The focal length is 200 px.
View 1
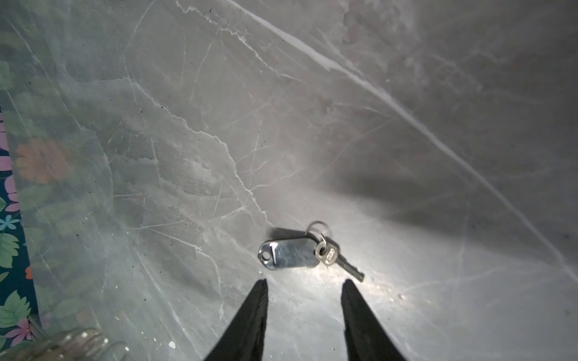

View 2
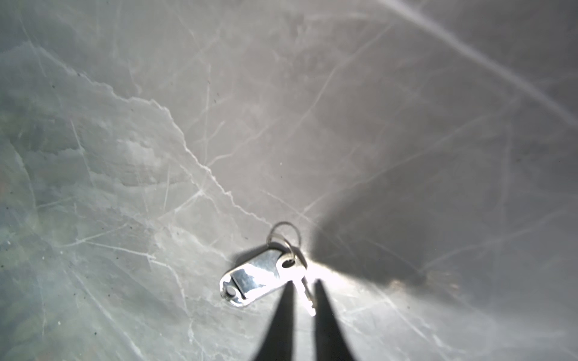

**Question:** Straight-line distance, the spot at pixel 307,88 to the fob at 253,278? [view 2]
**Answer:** 10.2 cm

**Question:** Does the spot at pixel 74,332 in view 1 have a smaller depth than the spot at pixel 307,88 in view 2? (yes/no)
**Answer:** no

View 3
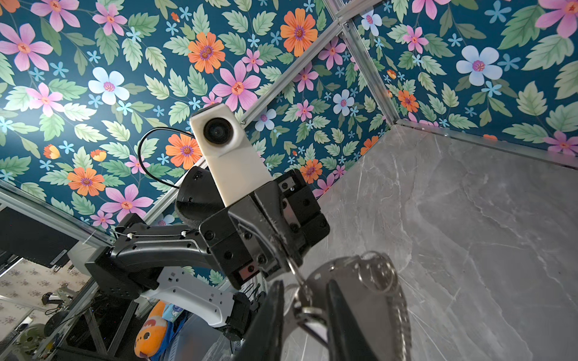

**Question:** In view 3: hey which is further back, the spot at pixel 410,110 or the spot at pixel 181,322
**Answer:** the spot at pixel 181,322

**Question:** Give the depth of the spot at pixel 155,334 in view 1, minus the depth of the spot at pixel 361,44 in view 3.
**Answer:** -41.9 cm

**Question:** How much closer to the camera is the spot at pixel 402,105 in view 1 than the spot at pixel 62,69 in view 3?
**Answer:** 40.5 cm

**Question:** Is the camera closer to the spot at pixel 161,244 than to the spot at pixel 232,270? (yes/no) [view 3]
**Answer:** no

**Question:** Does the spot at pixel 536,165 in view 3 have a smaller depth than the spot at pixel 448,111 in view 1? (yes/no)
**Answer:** no

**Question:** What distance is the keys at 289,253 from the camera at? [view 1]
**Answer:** 15.1 cm

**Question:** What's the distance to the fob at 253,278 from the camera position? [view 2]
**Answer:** 11.8 cm

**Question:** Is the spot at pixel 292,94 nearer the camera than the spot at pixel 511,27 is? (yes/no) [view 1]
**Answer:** no

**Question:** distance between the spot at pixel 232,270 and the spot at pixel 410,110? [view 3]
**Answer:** 75.1 cm

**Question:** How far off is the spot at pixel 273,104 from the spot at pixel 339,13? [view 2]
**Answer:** 4.6 cm

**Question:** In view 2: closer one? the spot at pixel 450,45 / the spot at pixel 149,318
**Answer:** the spot at pixel 450,45

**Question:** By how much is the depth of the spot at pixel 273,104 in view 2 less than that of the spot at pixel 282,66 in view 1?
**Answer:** 3.8 cm

